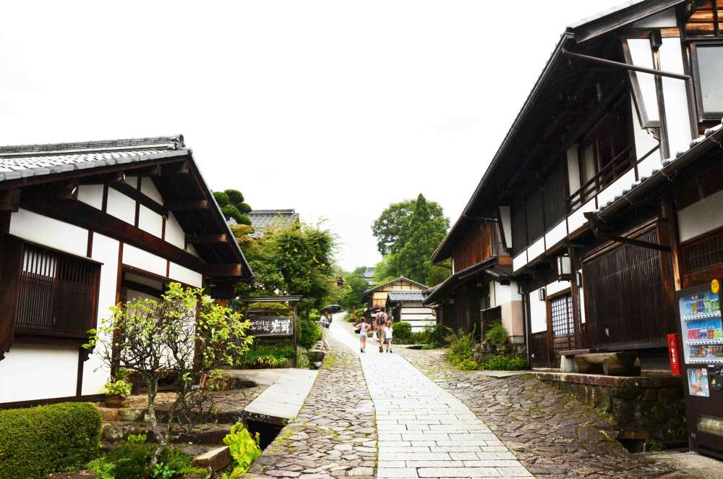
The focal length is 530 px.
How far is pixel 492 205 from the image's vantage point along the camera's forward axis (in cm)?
2125

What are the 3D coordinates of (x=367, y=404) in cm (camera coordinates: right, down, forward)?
(15, 402, 1300)

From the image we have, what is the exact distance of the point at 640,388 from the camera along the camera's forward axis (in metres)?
8.83

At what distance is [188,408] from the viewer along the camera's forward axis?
28.3ft

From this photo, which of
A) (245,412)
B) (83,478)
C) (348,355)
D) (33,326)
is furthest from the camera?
(348,355)

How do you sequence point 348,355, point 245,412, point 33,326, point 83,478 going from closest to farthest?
point 83,478, point 33,326, point 245,412, point 348,355

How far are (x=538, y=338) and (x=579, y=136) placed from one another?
726 centimetres

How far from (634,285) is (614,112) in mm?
3974

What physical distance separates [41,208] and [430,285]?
52391 mm

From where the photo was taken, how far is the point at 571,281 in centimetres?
1417

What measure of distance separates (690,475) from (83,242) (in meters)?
10.1

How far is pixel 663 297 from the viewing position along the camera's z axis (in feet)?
30.9

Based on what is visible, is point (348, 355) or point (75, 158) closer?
point (75, 158)

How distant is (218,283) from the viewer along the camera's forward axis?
56.3ft

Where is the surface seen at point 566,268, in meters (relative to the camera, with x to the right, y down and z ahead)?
(5.52, 0.77, 14.39)

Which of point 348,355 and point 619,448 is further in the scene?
point 348,355

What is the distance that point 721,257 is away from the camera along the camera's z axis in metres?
7.59

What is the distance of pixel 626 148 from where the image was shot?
1134 cm

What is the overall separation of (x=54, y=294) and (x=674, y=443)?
10381 millimetres

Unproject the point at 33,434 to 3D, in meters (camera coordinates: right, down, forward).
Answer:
(-3.93, 2.33, 6.40)

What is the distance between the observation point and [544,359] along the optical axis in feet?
57.0

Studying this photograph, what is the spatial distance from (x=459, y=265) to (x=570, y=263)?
718 inches

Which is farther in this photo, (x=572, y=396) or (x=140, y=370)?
(x=572, y=396)
